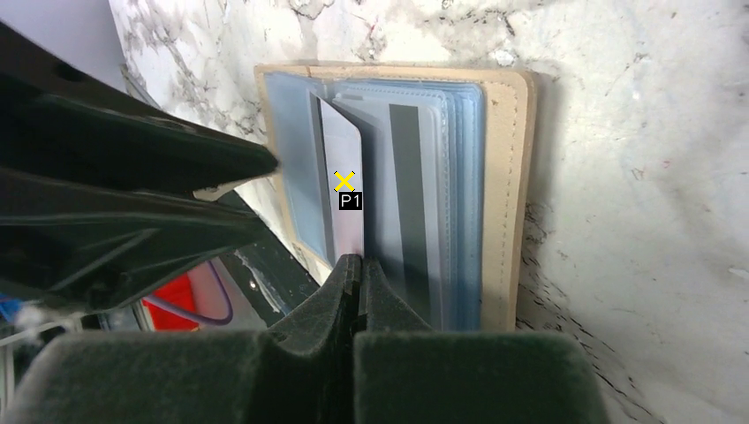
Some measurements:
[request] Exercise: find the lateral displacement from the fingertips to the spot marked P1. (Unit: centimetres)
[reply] Left: 0.7 cm.
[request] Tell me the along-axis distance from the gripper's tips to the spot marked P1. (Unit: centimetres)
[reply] Roughly 2.5 cm.
